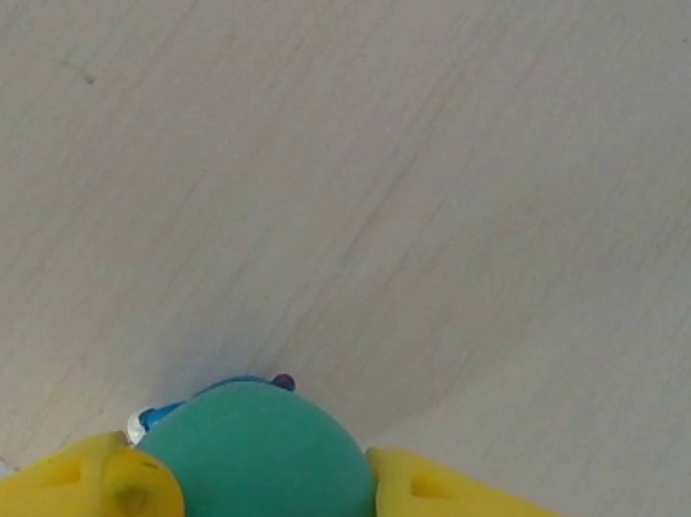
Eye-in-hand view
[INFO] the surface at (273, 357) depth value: 117 mm
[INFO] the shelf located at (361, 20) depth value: 118 mm
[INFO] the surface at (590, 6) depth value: 130 mm
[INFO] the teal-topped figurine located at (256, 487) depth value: 78 mm
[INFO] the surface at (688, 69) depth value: 136 mm
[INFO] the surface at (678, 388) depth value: 138 mm
